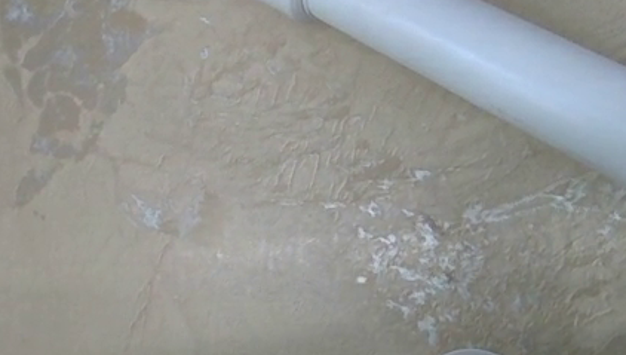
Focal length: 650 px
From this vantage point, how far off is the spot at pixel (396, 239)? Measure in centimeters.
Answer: Approximately 21.9 cm
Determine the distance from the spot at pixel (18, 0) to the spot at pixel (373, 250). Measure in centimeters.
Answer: Approximately 22.4 cm
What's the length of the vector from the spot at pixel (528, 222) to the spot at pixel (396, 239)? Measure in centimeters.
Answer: Approximately 4.1 cm
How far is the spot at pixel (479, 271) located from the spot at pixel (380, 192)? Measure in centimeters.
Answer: Approximately 4.1 cm
